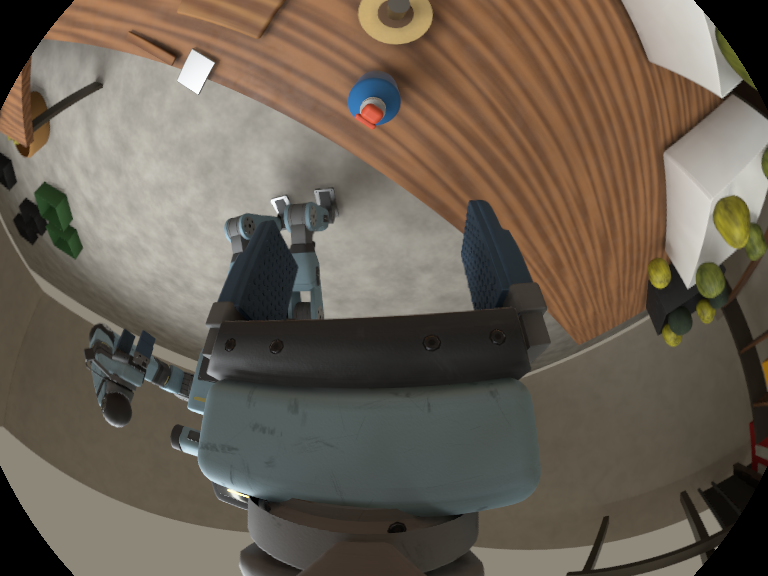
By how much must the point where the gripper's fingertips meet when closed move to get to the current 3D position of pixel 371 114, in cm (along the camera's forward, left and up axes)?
(16.2, 1.1, 20.9)

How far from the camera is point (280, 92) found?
425mm

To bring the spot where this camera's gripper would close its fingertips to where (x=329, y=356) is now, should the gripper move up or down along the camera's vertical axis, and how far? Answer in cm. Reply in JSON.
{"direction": "down", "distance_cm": 4.5}

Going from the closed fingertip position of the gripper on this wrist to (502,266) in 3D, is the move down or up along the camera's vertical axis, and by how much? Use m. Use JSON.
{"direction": "down", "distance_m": 0.019}

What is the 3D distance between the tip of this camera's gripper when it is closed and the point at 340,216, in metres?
1.596

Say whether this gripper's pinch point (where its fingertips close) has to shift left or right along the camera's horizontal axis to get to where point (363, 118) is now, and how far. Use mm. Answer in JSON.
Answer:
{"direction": "left", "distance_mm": 23}

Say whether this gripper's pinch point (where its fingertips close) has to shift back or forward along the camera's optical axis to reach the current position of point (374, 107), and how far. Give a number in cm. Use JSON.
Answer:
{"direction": "forward", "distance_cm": 15.7}

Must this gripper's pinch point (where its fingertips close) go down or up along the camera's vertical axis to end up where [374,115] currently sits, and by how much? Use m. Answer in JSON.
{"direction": "up", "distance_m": 0.208}

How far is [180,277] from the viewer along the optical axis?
6.976 feet

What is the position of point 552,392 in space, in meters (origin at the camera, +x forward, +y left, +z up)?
(4.481, -3.751, -2.326)

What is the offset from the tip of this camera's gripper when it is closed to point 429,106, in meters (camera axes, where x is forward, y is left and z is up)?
(0.341, -0.109, 0.384)

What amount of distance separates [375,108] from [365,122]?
2.7 centimetres

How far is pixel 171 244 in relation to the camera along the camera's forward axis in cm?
173.7

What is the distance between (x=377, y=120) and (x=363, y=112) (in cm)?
2.3

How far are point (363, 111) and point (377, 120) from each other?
2.4 cm

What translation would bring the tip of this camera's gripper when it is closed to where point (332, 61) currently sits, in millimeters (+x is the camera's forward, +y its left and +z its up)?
(251, 102, 450)

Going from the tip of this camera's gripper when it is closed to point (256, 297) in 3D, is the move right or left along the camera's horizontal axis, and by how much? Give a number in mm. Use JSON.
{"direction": "left", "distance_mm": 49}

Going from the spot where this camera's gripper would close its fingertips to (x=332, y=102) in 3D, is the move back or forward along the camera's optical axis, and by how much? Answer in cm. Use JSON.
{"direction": "forward", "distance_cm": 33.2}

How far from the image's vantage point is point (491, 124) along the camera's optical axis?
1.609ft

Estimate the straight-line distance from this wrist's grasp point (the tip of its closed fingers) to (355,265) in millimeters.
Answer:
1927
